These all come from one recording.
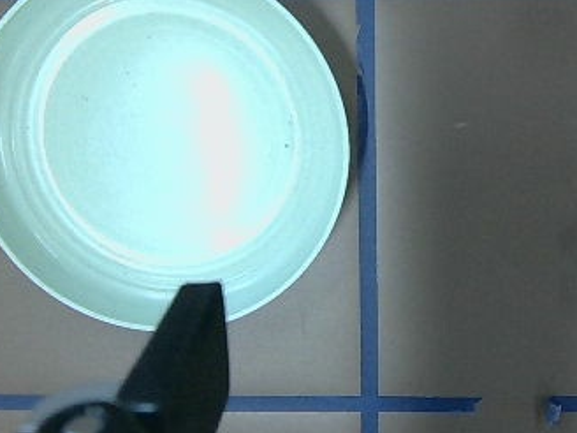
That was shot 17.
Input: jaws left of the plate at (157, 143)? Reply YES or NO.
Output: NO
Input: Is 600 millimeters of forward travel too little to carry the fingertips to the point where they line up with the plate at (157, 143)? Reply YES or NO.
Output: NO
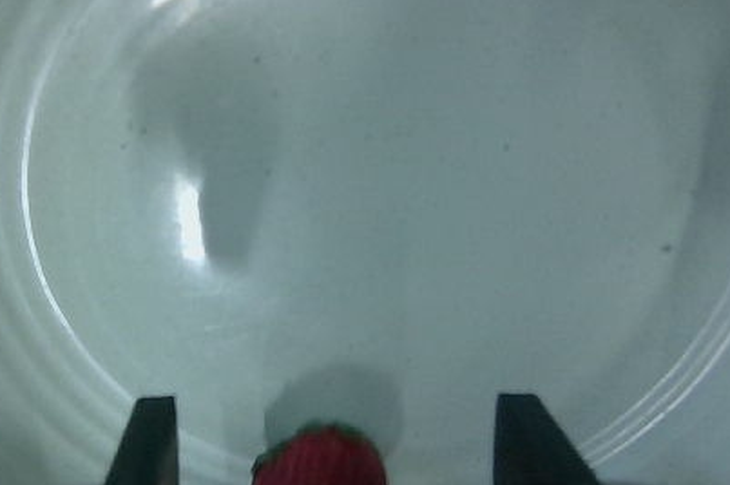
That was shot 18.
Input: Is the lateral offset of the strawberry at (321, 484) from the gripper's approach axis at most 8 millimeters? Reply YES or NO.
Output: NO
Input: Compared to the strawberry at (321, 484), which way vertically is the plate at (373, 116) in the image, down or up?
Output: up
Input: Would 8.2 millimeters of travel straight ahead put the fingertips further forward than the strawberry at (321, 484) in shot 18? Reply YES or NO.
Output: NO
